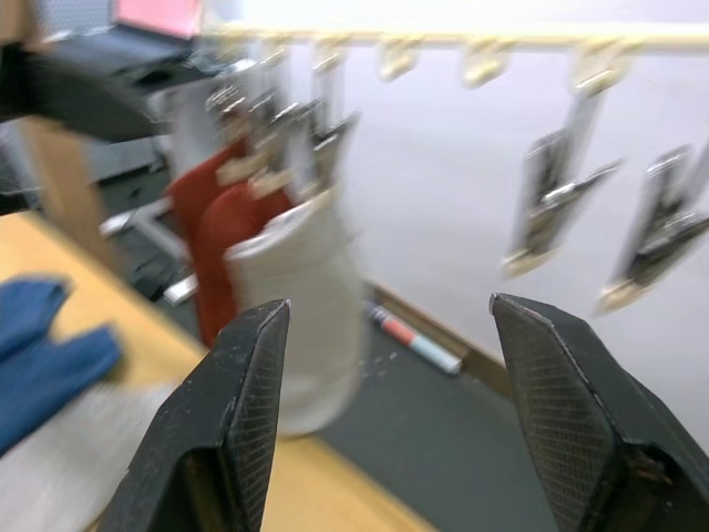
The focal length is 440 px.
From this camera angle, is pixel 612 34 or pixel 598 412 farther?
pixel 612 34

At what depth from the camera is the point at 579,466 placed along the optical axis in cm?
6.6

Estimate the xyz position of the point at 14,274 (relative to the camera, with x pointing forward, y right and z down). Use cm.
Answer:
(47.9, -38.1, 1.4)

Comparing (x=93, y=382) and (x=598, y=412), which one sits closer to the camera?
(x=598, y=412)

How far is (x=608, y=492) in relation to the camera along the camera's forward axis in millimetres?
62

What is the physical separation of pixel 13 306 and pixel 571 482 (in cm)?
48.1

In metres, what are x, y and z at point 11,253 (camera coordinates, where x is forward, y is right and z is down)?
(0.507, -0.407, -0.010)

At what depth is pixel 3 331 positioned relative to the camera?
0.379 metres

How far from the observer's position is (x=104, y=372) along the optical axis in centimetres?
37.3

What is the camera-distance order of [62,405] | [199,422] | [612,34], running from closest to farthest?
[199,422] < [612,34] < [62,405]

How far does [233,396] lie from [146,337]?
0.404 metres

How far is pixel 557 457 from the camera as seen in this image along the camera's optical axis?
7.3 cm

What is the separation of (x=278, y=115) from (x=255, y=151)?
1.01 inches

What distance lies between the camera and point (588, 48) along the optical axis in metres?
0.166

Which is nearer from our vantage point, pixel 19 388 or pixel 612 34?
pixel 612 34

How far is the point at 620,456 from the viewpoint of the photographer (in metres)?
0.059

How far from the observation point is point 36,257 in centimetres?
50.6

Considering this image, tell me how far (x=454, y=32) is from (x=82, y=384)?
37.6 cm

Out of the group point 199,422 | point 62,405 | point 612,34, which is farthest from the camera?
point 62,405

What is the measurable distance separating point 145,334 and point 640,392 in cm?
44.1

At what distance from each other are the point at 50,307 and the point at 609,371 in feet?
1.582

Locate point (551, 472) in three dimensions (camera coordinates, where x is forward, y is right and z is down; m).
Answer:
(0.075, 0.034, 0.037)

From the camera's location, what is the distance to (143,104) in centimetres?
16.5
